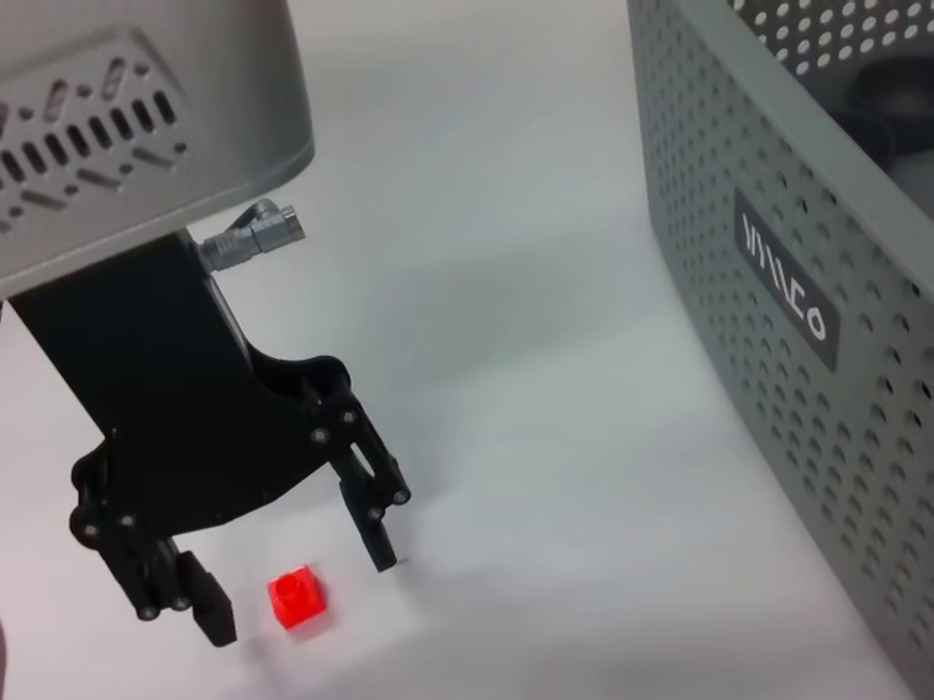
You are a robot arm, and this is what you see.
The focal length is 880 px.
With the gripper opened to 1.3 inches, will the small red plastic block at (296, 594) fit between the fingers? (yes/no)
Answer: Yes
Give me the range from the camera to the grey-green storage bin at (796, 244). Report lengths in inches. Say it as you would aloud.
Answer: Nine inches
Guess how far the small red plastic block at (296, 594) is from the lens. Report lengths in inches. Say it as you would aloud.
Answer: Twelve inches
